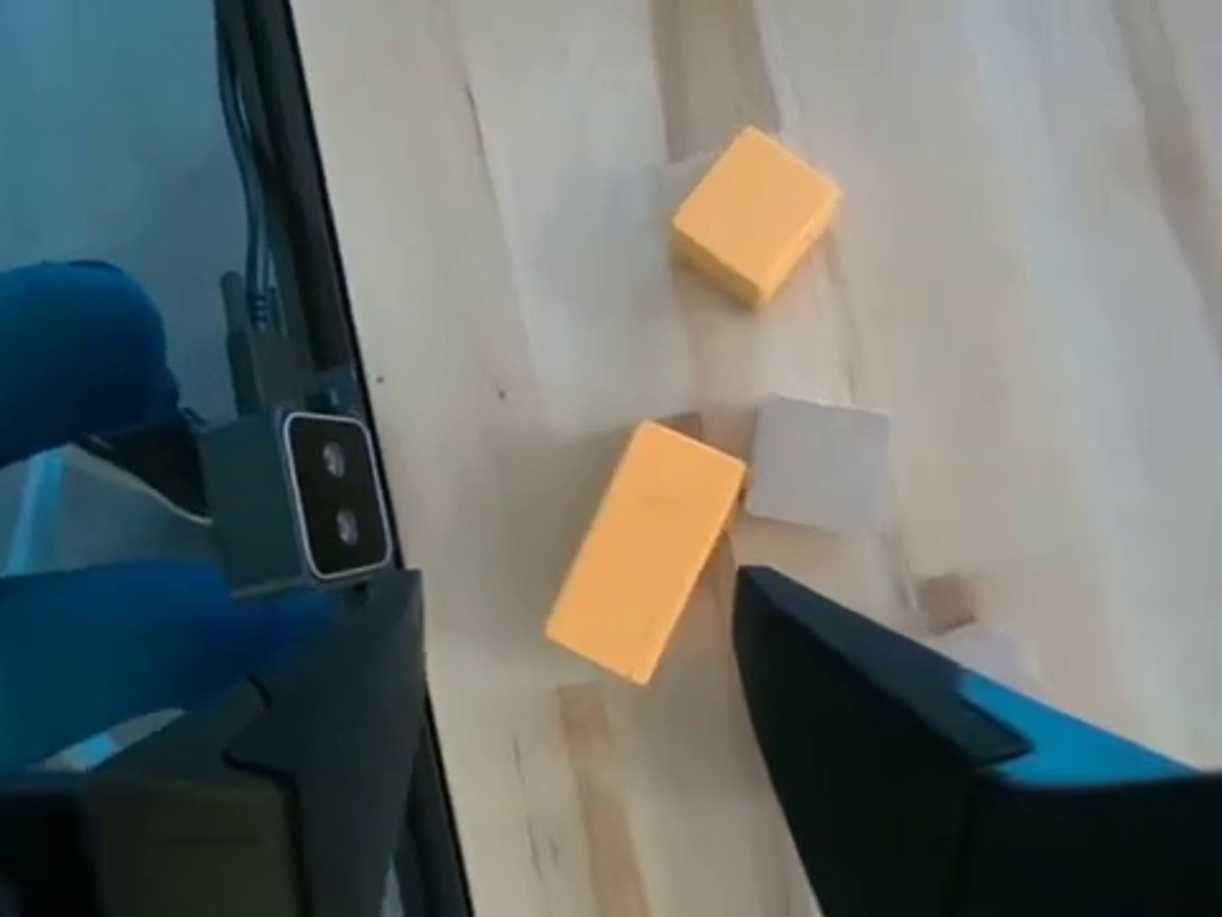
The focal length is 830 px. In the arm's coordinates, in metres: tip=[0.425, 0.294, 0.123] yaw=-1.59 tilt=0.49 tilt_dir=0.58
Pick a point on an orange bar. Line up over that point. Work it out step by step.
Orange bar: pixel (642, 551)
Where the gripper would land: (667, 554)
Error right in the picture ~ -0.006 m
Error up in the picture ~ 0.001 m
Picture right, in the arm's axes = (cos(yaw), sin(yaw)) = (cos(-1.59), sin(-1.59)) = (-0.019, -1.000)
Picture up, in the arm's axes = (-sin(yaw), cos(yaw)) = (1.000, -0.019)
Move = error right * picture right + error up * picture up = -0.006 * (-0.019, -1.000) + 0.001 * (1.000, -0.019) = (0.001, 0.006) m
New position = tip + move = (0.425, 0.294) + (0.001, 0.006) = (0.426, 0.300) m
Length of the move = sqrt(0.001**2 + 0.006**2) = 0.006 m
Already lined up (within 0.02 m)? 0.006 < 0.02, so yes
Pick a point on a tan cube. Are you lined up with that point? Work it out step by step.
Tan cube: pixel (818, 464)
Where the gripper would land: (667, 554)
Error right in the picture ~ 0.035 m
Error up in the picture ~ 0.022 m
Picture right, in the arm's axes = (cos(yaw), sin(yaw)) = (cos(-1.59), sin(-1.59)) = (-0.019, -1.000)
Picture up, in the arm's axes = (-sin(yaw), cos(yaw)) = (1.000, -0.019)
Move = error right * picture right + error up * picture up = 0.035 * (-0.019, -1.000) + 0.022 * (1.000, -0.019) = (0.021, -0.035) m
New position = tip + move = (0.425, 0.294) + (0.021, -0.035) = (0.446, 0.259) m
Length of the move = sqrt(0.021**2 + (-0.035)**2) = 0.041 m
Lined up (within 0.02 m)? 0.041 >= 0.02, so no
